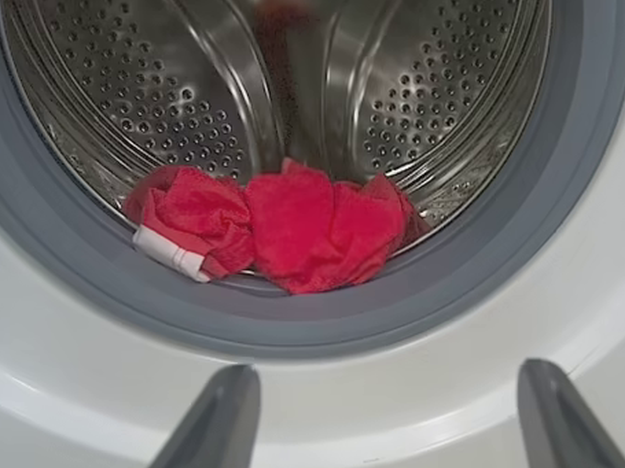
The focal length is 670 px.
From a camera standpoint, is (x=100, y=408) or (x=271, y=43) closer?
(x=100, y=408)

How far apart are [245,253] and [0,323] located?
0.487 ft

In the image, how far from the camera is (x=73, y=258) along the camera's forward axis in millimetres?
376

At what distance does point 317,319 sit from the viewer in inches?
15.78

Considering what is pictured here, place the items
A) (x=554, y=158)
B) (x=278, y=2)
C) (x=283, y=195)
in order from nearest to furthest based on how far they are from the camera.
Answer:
1. (x=554, y=158)
2. (x=283, y=195)
3. (x=278, y=2)

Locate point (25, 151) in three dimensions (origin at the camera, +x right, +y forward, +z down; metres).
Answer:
(-0.145, 0.364, -0.040)

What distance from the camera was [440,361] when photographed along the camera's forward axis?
16.18 inches

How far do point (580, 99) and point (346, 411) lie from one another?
235mm

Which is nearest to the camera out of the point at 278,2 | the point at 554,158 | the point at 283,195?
the point at 554,158

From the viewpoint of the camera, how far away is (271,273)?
1.477ft

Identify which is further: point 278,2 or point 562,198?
point 278,2

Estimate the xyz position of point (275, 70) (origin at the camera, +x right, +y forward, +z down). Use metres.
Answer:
(-0.034, 0.709, -0.162)

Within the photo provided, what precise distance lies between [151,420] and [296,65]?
0.405m

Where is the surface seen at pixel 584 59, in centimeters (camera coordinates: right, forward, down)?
(13.4, 32.8, -8.6)

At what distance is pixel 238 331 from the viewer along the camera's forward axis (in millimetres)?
399

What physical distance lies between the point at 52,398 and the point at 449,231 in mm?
260

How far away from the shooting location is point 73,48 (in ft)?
2.364

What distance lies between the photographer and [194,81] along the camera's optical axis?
0.735 m

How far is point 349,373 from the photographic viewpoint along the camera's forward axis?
16.31 inches

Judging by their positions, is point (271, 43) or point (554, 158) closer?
point (554, 158)

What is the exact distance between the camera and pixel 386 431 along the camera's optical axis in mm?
431

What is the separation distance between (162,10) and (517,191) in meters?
0.470

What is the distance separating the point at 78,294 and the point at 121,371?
5.5 cm
